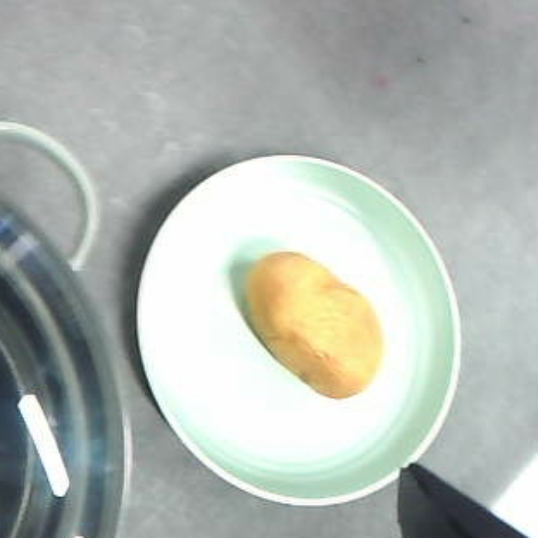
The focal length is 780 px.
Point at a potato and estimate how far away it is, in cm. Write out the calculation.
Position in the image: (314, 323)
Edges: (250, 272), (374, 371)
Size in the image = sqrt((374 - 250)^2 + (371 - 272)^2) = 159 px
True size: about 9.0 cm
Depth = focal length * true size / size in the image = 780 * 9.0 / 159 = 44.2 cm
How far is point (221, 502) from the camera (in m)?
0.446
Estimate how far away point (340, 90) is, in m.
0.521
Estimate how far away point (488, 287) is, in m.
0.530
